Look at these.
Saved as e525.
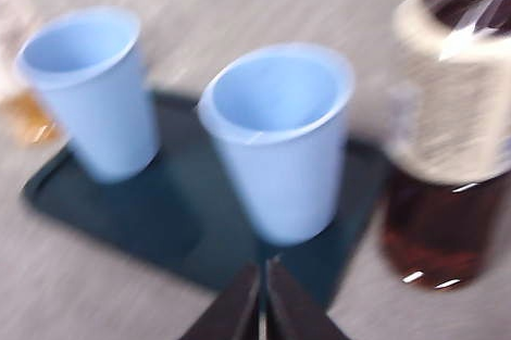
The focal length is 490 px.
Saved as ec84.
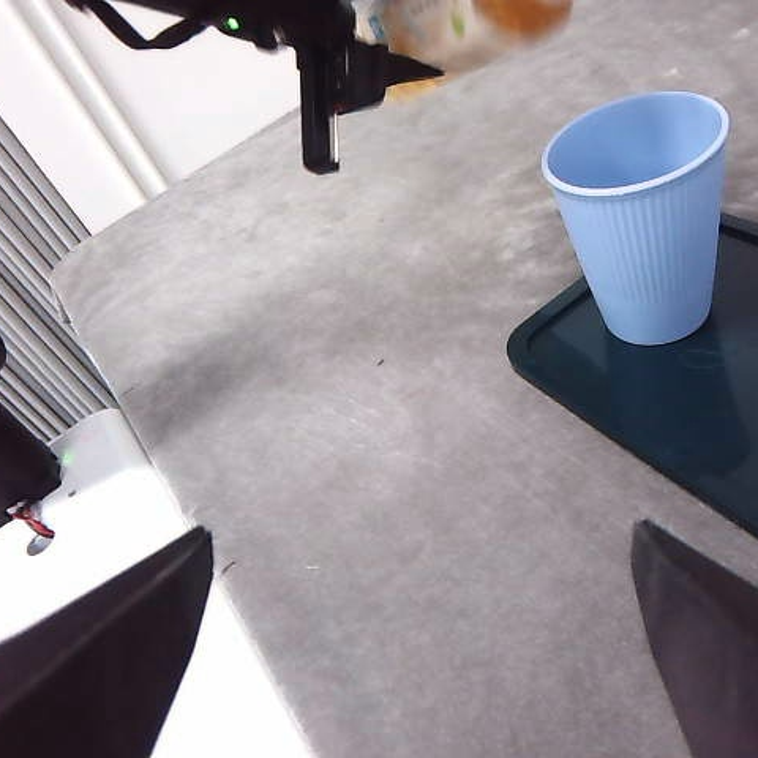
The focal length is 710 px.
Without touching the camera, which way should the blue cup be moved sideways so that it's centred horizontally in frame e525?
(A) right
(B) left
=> (A) right
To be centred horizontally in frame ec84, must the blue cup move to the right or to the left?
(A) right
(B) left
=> (B) left
